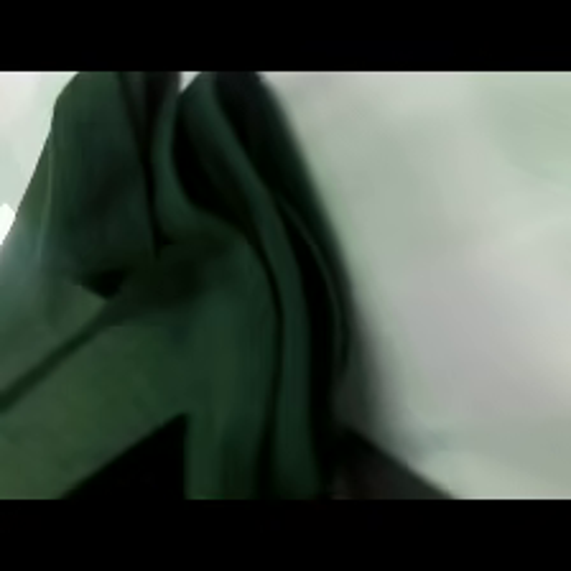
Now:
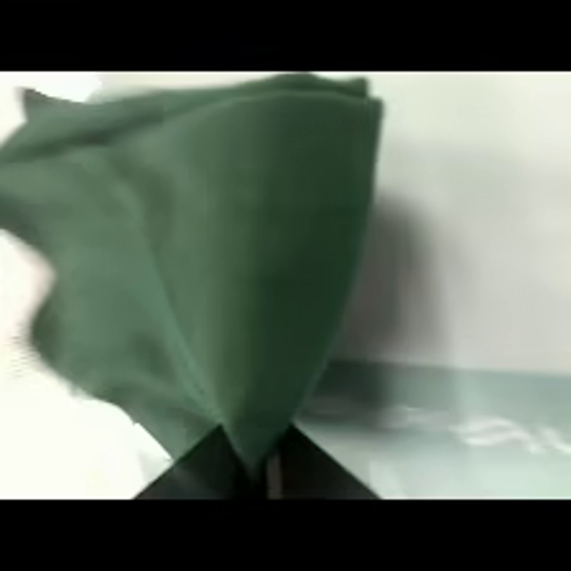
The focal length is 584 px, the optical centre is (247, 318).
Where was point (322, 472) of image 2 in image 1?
on the gripper
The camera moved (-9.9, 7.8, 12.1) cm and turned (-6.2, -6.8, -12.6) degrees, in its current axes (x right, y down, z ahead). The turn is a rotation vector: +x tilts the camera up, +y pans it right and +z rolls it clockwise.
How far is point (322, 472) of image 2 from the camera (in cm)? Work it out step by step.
In image 1: it moves with the camera, so can't triangulate
Estimated depth ≈ 14.4 cm
